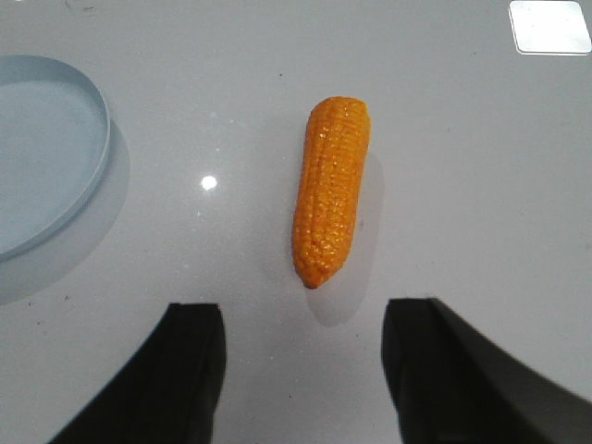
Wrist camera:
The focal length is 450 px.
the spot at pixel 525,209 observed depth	31.2 cm
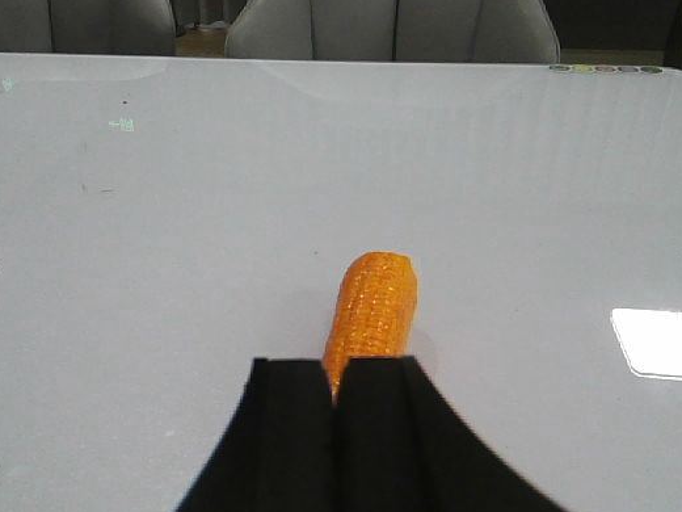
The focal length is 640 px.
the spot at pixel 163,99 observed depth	72.2 cm
